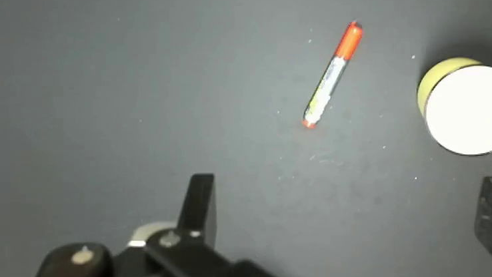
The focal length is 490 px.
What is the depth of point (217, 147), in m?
0.642
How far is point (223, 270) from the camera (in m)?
0.097
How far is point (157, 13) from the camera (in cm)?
60.1
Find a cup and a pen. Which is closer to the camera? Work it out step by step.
Cup: at (474, 110), depth: about 48.9 cm
Pen: at (334, 75), depth: about 58.0 cm
Depths: 48.9 < 58.0
Closer: cup
